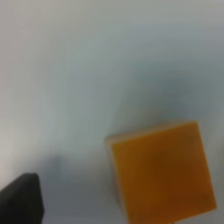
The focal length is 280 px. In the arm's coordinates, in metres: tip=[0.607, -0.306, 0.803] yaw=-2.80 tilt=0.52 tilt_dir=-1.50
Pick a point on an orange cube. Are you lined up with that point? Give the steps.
Orange cube: pixel (161, 173)
Going straight down, the gripper lands at: (137, 182)
Gap right in the picture: about 0.011 m
Gap up in the picture: about 0.004 m
Picture right, in the arm's axes = (cos(yaw), sin(yaw)) = (cos(-2.80), sin(-2.80)) = (-0.942, -0.335)
Picture up, in the arm's axes = (-sin(yaw), cos(yaw)) = (0.335, -0.942)
Move = gap right * picture right + gap up * picture up = 0.011 * (-0.942, -0.335) + 0.004 * (0.335, -0.942) = (-0.009, -0.007) m
Target = tip + move = (0.607, -0.306) + (-0.009, -0.007) = (0.598, -0.313) m
Length of the move = sqrt((-0.009)^2 + (-0.007)^2) = 0.011 m
Lined up (within 0.02 m)? 0.011 < 0.02, so yes
